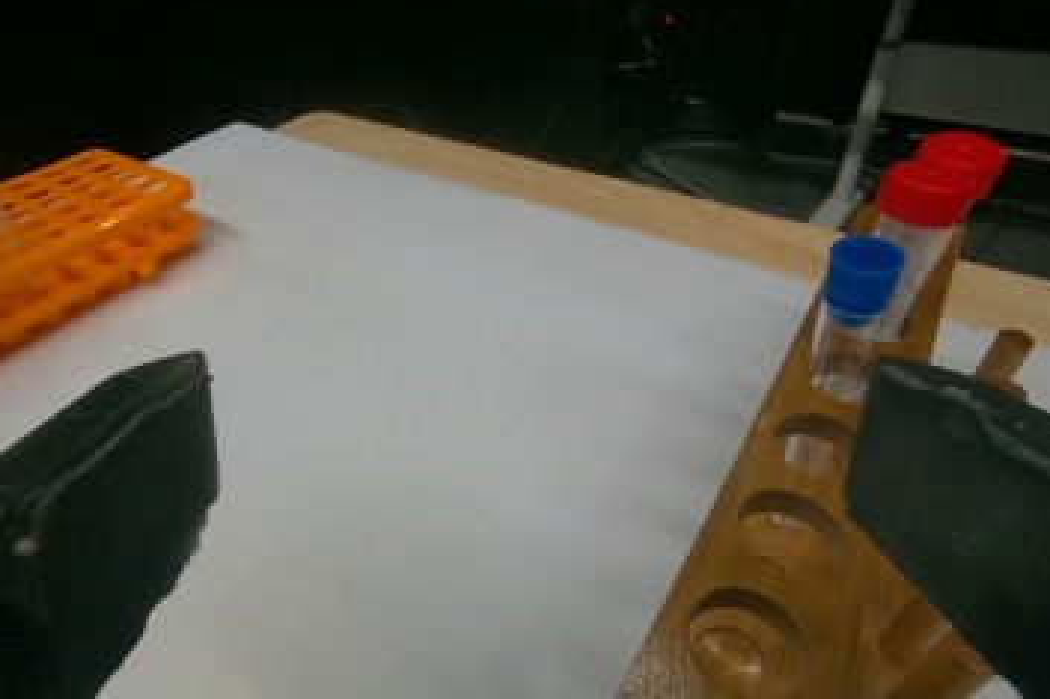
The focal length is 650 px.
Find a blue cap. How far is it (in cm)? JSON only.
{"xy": [870, 260], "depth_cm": 15.7}
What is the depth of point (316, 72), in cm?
150.8
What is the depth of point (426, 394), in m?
0.313
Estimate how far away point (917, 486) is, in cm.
7.3
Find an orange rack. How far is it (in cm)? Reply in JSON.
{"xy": [99, 221], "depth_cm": 38.3}
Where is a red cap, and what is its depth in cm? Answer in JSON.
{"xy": [926, 191], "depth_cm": 16.7}
